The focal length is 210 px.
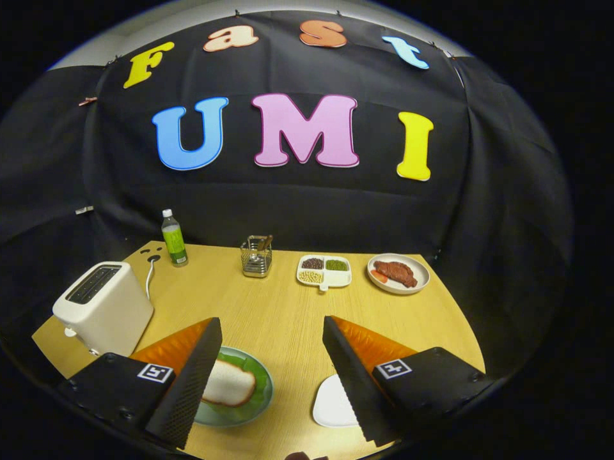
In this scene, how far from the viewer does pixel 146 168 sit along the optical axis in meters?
0.640

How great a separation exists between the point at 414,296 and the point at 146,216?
1.070 m

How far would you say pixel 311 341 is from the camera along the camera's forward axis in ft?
1.217

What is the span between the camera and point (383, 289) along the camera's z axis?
52.4 cm

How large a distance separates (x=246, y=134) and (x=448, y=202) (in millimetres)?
830

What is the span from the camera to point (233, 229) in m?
0.763

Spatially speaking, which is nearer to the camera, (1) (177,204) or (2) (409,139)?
(2) (409,139)

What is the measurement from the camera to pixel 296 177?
68.6 cm

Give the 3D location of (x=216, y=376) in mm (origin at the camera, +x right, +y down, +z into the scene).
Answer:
(-133, 272, 233)

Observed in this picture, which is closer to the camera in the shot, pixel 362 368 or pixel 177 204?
pixel 362 368

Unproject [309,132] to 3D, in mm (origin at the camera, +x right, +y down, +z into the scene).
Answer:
(19, -364, 618)

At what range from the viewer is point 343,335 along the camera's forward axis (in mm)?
114

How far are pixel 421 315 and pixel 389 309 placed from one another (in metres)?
0.089

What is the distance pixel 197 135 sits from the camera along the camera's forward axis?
60.7 cm

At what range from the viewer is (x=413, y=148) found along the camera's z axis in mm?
638

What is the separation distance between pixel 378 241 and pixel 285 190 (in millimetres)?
417

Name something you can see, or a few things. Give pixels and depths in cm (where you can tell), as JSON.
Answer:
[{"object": "round green plate", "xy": [236, 415]}, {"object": "boxy white toaster", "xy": [104, 306], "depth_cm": 20.0}, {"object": "white tray", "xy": [332, 402]}, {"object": "wood-grain desk", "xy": [281, 314], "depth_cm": 44.9}]

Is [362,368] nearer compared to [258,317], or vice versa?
[362,368]
